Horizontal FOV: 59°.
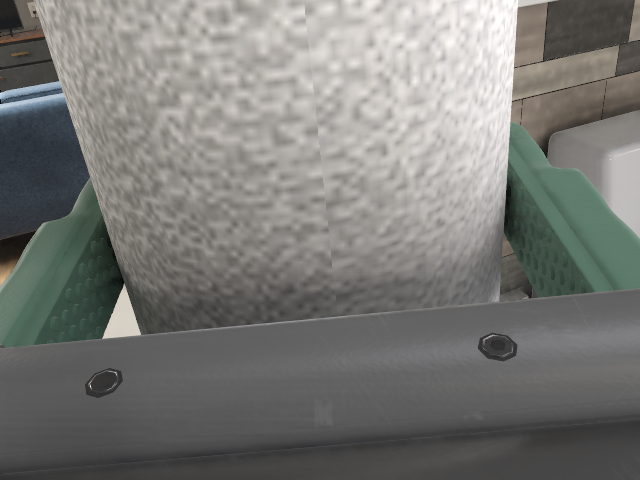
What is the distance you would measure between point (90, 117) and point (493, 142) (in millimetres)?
73

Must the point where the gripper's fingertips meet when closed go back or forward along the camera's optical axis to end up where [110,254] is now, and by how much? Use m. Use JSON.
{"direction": "back", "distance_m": 0.027}

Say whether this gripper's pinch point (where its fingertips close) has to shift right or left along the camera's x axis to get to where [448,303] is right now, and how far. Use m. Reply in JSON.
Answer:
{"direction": "right", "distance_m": 0.028}

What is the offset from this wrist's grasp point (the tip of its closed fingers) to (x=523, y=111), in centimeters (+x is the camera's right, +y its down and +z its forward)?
(19.1, -9.9, 35.9)

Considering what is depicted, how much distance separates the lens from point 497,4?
94mm

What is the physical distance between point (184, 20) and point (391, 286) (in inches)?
2.16

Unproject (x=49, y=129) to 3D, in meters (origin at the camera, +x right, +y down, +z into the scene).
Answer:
(-1.331, -0.544, 2.783)

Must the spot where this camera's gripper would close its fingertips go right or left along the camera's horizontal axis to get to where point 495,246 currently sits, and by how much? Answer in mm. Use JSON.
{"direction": "right", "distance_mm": 41}

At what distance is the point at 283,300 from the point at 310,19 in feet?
0.151

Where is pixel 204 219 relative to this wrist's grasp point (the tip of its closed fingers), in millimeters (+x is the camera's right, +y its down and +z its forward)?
(-16, 16, -70)

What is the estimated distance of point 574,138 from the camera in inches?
20.02

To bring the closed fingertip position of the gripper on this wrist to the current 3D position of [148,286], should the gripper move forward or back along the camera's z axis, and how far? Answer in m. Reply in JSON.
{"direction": "back", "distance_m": 0.052}

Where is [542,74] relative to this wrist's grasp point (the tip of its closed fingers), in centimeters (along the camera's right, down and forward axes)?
(20.4, -13.1, 34.9)

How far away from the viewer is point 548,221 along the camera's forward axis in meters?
0.115

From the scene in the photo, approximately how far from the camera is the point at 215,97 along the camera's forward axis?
0.269 ft

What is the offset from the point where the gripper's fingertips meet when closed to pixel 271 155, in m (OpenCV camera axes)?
(-0.004, 0.006, -0.077)

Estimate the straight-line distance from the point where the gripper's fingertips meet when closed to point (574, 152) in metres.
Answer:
0.415

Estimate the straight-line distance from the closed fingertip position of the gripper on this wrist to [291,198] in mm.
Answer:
75

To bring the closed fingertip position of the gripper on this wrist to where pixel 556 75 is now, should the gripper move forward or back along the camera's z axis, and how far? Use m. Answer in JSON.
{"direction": "forward", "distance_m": 0.356}

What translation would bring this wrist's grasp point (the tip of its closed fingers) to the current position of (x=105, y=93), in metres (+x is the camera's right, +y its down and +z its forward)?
(-0.031, -0.004, -0.073)
